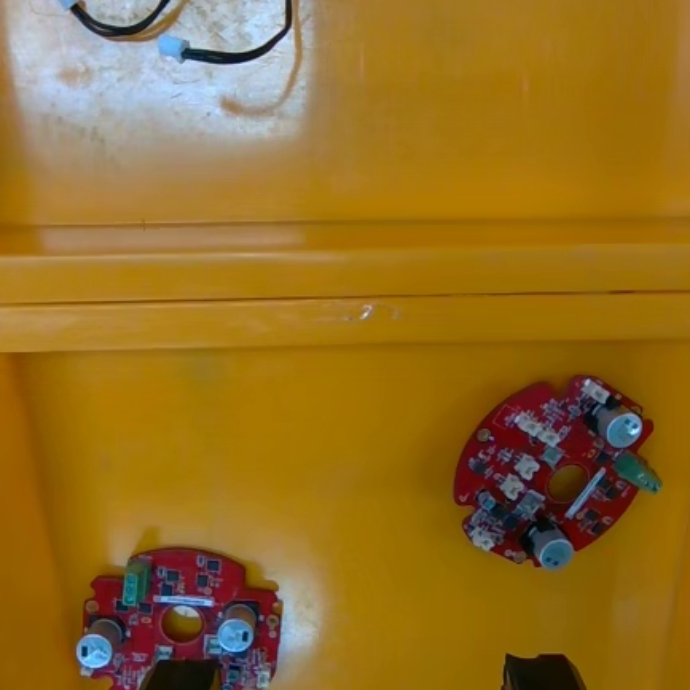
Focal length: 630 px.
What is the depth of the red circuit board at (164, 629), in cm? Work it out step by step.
Physical span ≈ 9.1 cm
Edges: (84, 626), (280, 634)
Span in pixels = √((280 - 84)² + (634 - 626)²) = 196 px
Distance from the camera = focal length · physical span / span in pixels = 630 · 9.1 / 196 = 29.2 cm
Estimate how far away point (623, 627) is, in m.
0.32
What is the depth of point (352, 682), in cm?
31.6
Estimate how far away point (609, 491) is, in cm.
28.6
